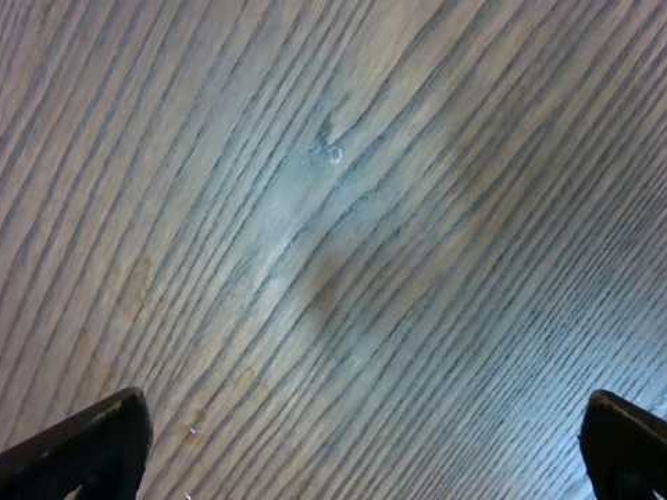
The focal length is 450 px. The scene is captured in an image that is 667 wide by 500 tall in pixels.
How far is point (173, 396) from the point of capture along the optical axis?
203mm

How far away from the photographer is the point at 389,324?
18.1cm

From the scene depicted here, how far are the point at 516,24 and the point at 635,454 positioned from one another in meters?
0.144

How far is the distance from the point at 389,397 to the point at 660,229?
0.122 metres

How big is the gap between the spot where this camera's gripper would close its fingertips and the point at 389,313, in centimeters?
8.7

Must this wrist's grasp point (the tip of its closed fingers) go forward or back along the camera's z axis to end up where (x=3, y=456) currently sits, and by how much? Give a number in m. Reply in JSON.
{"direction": "back", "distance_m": 0.026}

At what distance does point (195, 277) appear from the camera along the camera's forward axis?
19.3 centimetres

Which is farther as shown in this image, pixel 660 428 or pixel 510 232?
pixel 510 232

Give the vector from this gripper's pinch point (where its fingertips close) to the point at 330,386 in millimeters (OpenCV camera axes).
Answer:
(-7, 23, 94)

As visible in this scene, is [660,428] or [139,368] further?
[139,368]

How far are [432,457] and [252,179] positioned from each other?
0.448 feet

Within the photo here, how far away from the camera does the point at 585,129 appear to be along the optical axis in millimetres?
157

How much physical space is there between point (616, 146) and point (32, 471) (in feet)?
0.604

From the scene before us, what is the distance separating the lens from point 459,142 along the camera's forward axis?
166 millimetres

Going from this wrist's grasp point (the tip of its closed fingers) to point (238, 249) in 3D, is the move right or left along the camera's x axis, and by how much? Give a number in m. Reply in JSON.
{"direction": "left", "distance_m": 0.045}

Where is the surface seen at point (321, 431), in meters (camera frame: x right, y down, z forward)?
(-0.005, 0.077, 0.193)

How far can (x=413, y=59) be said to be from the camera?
0.540 feet

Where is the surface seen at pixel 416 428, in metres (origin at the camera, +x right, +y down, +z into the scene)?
(0.035, 0.074, 0.185)

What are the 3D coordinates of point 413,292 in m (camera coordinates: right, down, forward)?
(0.032, 0.017, 0.177)

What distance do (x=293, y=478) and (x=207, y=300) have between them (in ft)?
0.284

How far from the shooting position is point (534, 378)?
17.3 centimetres

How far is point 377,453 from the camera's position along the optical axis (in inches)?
7.47

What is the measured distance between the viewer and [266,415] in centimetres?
19.6

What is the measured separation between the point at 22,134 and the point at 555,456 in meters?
0.259

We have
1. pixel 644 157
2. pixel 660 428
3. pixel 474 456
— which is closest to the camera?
pixel 660 428

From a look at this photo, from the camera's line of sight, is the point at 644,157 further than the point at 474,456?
No

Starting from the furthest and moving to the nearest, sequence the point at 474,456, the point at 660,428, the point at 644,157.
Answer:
1. the point at 474,456
2. the point at 644,157
3. the point at 660,428
